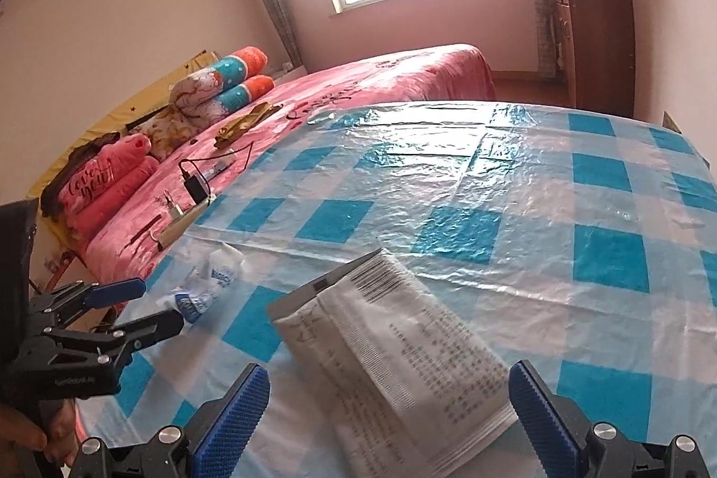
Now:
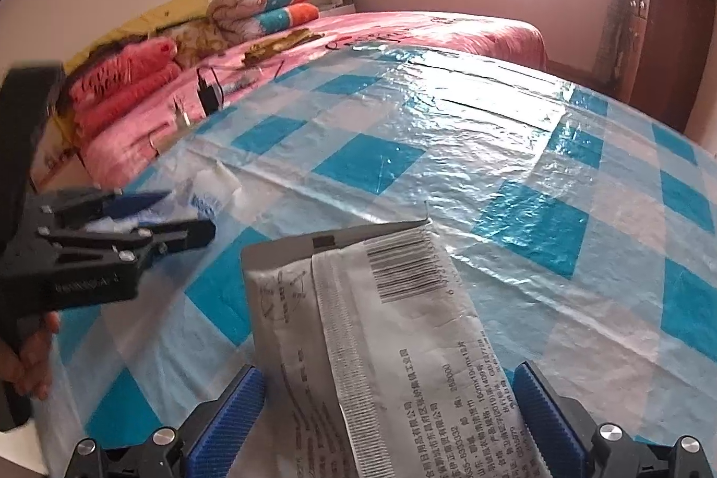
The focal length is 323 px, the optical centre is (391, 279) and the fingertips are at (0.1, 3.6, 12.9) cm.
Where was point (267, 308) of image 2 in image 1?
[298, 335]
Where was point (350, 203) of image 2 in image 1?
[326, 253]
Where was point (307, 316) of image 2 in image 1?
[326, 328]
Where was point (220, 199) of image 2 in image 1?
[233, 269]
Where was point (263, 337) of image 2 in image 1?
[301, 353]
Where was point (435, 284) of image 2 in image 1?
[398, 282]
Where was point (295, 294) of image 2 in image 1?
[314, 320]
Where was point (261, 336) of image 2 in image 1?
[299, 353]
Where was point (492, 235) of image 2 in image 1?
[426, 250]
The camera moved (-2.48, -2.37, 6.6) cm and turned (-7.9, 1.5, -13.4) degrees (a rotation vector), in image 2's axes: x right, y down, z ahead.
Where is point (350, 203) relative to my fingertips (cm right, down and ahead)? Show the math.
Same point in image 1: (326, 253)
Lens distortion: small
With the camera's turn undone = (326, 253) rotated by (7.9, -1.5, 13.4) degrees = (329, 192)
Disparity in x = 329 - 350 = -21 px
Pixels from centre = 329 - 391 = -62 px
Depth = (focal length * move right - pixels from centre * move ahead) / disparity = (323 * (-2.48) - (-62) * 6.6) / (-21) = (-801.04 - (-409.2)) / (-21) = -391.84 / (-21) = 18.7 cm
Right of the camera = (x - centre x) * depth / focal length = (350 - 391) * 18.7 / 323 = -2.4 cm
Down from the camera = (y - centre y) * depth / focal length = (203 - 279) * 18.7 / 323 = -4.4 cm
Offset = (right, down, depth) - fingertips = (-2.4, -4.4, 18.7) - (0.1, 3.6, 12.9) = (-2.5, -8.0, 5.8) cm
Between the fingers? no
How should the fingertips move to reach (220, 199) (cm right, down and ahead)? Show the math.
Same point in image 1: (233, 269)
Lens distortion: too large to triangulate
Depth by eye: about 17.3 cm
Right of the camera: about -10.4 cm
Down from the camera: about -4.9 cm
Offset = (right, down, depth) - fingertips = (-10.4, -4.9, 17.3) - (0.1, 3.6, 12.9) = (-10.5, -8.5, 4.4) cm
Between the fingers? no
